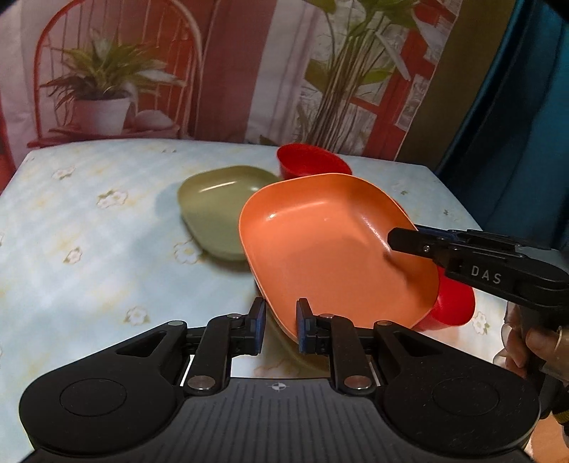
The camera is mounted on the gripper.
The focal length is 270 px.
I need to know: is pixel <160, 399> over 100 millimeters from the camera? no
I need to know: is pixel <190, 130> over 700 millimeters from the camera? no
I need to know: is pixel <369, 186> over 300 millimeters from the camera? no
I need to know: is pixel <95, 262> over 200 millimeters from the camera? yes
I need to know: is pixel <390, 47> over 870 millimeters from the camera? no
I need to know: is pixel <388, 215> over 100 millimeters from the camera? yes
